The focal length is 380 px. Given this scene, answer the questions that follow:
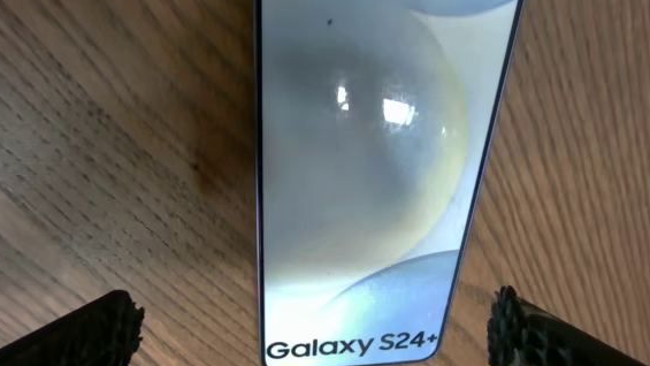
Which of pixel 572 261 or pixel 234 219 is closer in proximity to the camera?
pixel 234 219

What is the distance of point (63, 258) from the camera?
0.406 feet

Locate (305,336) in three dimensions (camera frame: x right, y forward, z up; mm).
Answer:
(-8, 144, -59)

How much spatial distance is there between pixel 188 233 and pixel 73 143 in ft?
0.146

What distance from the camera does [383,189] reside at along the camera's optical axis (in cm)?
12.2

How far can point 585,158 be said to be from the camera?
0.469 ft

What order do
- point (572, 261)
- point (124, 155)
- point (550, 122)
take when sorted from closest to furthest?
1. point (124, 155)
2. point (550, 122)
3. point (572, 261)

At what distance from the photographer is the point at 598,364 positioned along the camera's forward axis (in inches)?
2.46

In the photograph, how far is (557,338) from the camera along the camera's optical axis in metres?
0.073

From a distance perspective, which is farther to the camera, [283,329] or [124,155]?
[283,329]

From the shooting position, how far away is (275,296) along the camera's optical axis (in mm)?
134

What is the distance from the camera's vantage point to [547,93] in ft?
0.424

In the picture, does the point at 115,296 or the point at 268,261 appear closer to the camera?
the point at 115,296

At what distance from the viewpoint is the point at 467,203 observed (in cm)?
12.9

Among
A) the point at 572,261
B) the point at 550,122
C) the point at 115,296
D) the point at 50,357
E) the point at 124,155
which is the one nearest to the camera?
the point at 50,357

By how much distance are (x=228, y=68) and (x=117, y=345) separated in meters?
0.078

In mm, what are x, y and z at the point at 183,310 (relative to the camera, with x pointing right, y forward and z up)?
(-53, 140, -48)

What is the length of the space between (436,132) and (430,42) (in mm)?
27

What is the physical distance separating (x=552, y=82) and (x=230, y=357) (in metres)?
0.160

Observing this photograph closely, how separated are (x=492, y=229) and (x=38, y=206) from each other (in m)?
0.161

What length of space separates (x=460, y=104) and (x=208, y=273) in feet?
0.339

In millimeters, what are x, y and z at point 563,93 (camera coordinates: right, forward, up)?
(83, 130, 31)

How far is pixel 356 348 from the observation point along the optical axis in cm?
15.0
